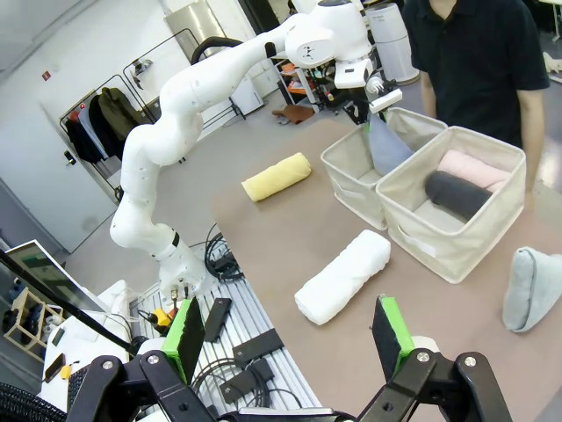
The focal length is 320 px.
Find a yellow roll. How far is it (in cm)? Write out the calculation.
Location: (277, 176)
Opposite edges: (246, 193), (308, 162)
Size in pixels = √((308 - 246)² + (193 - 162)²) = 69 px
Actual size ≈ 21.4 cm
Depth = focal length · actual size / size in pixels = 320 · 21.4 / 69 = 99.2 cm
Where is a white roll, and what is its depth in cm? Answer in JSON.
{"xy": [342, 275], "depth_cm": 60.9}
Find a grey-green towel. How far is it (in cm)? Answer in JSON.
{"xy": [529, 287], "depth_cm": 35.3}
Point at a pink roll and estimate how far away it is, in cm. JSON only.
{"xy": [471, 168], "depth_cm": 63.5}
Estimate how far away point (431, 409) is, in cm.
41.5
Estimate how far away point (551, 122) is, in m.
1.75
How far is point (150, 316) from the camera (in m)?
0.94
